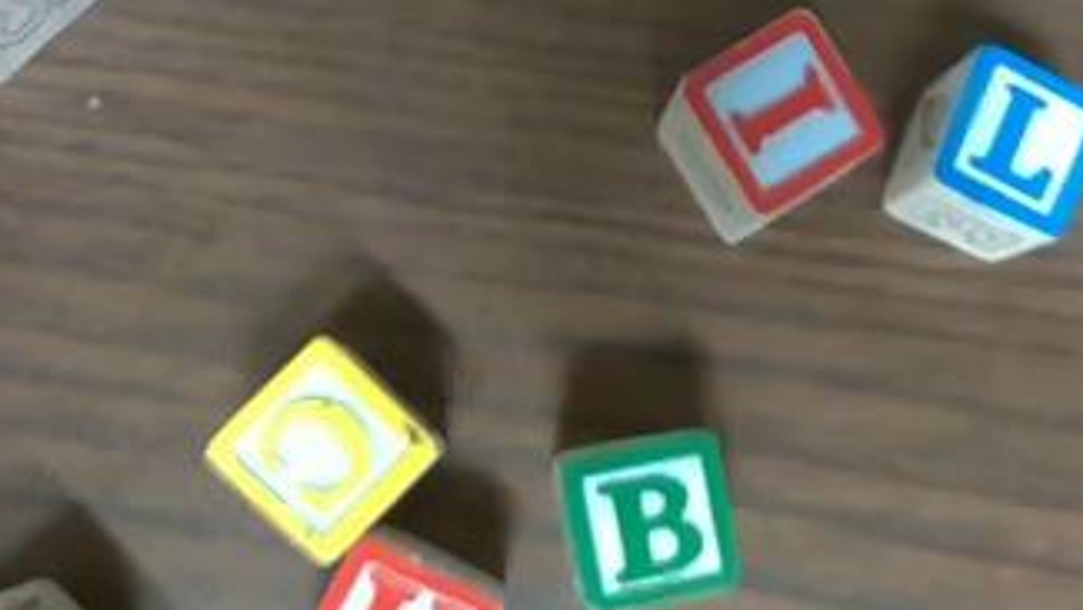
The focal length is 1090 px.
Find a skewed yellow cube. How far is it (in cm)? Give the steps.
Position in the image: (324, 448)
Opposite edges: (263, 390), (386, 513)
Apparent size = √((386 - 263)² + (513 - 390)²) = 174 px
Real size ≈ 3.0 cm
Depth = focal length × real size / apparent size = 1090 × 3.0 / 174 = 18.8 cm
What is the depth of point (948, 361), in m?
0.241
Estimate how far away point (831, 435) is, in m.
0.238
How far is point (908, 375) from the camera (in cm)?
24.0
